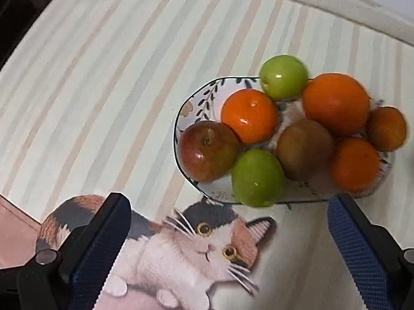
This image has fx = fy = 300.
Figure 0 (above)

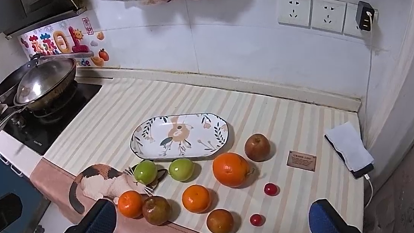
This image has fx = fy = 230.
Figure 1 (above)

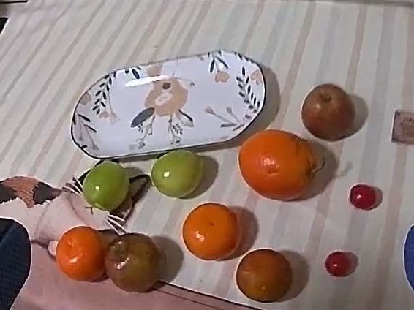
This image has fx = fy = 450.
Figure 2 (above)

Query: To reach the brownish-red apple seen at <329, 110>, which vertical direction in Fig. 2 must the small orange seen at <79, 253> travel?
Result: up
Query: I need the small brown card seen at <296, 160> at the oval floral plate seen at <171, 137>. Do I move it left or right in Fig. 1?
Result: left
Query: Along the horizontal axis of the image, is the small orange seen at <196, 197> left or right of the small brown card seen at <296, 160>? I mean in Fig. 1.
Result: left
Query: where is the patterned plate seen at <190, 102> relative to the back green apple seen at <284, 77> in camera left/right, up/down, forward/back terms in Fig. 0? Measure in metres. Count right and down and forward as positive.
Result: [-0.109, 0.027, 0.031]
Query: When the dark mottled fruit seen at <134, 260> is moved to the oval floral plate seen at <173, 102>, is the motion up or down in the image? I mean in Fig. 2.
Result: up
